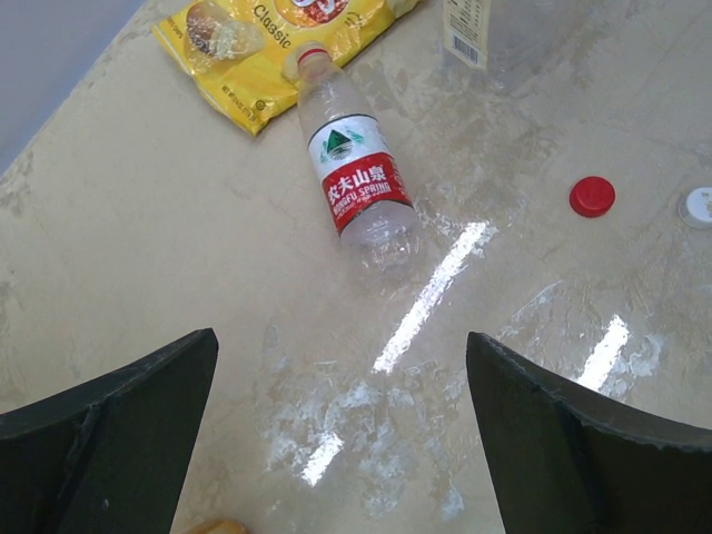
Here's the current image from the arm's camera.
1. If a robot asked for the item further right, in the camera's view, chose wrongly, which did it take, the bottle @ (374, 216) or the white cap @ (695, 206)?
The bottle.
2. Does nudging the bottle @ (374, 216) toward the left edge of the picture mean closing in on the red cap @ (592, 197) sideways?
No.
